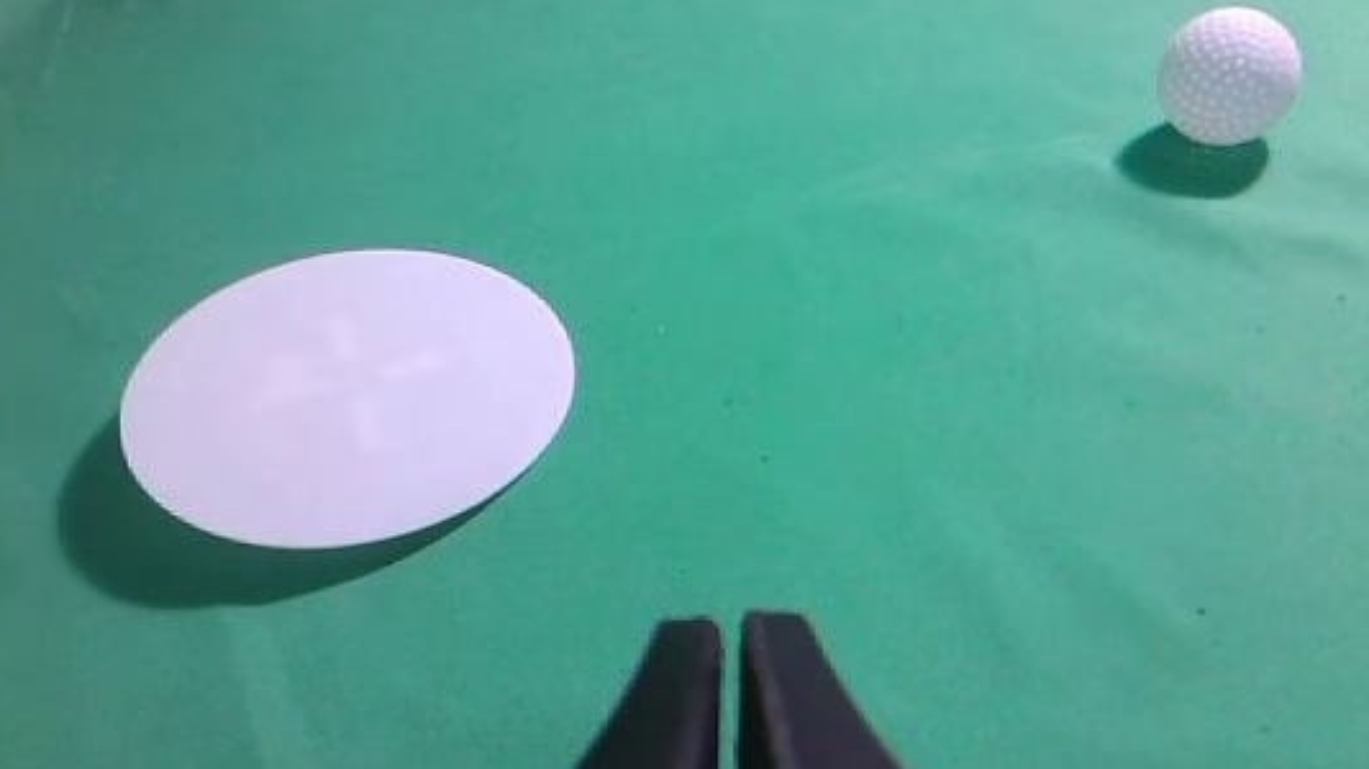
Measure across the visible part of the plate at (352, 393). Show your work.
Physical size: about 11.8 cm
Edges: (121, 433), (575, 363)
Size in pixels = sqrt((575 - 121)^2 + (433 - 363)^2) = 459 px
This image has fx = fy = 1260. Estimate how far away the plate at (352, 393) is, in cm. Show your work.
Depth = focal length * physical size / size in pixels = 1260 * 11.8 / 459 = 32.4 cm
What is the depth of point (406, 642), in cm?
28.3
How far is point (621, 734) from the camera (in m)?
0.093
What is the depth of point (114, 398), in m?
0.362
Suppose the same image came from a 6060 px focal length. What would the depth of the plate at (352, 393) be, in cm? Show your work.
Depth = focal length * physical size / size in pixels = 6060 * 11.8 / 459 = 155.8 cm
